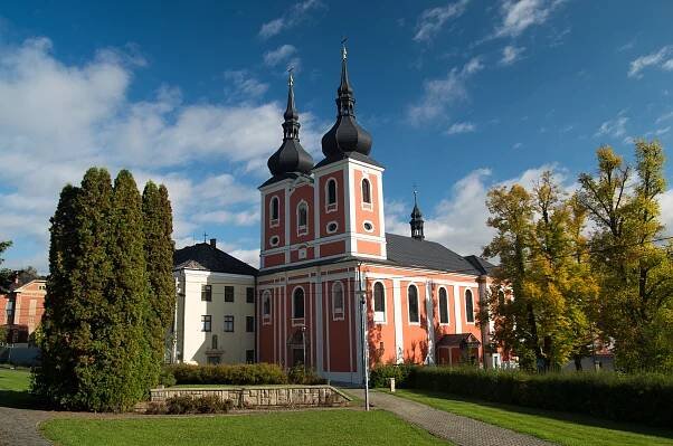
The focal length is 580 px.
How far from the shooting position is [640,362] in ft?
79.4

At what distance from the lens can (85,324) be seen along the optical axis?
18891 millimetres

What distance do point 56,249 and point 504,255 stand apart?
20729 mm

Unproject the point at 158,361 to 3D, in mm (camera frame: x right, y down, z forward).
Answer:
(-6633, 5157, 21578)

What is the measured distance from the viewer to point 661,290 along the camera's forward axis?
83.0 ft

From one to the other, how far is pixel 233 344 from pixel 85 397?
77.3 ft

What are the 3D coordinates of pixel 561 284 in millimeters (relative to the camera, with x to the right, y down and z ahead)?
(10613, 2897, 27328)

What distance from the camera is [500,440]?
16.0m

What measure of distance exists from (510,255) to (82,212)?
2023 centimetres

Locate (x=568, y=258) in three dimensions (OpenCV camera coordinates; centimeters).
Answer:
(1128, 174, 2822)

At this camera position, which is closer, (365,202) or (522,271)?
(522,271)

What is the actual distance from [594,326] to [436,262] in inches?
688

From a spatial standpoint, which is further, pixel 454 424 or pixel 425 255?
pixel 425 255

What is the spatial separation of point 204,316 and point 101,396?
22202 mm

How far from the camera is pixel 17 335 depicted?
6128 cm

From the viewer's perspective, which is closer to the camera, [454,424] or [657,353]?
[454,424]

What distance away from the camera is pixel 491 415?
21.0 metres

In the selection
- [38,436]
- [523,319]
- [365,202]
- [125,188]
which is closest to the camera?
[38,436]

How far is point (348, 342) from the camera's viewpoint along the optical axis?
35.8m

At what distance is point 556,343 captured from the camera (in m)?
27.8

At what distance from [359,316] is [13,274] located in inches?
741

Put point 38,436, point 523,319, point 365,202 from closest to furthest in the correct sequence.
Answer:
point 38,436, point 523,319, point 365,202

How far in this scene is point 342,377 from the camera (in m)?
35.6
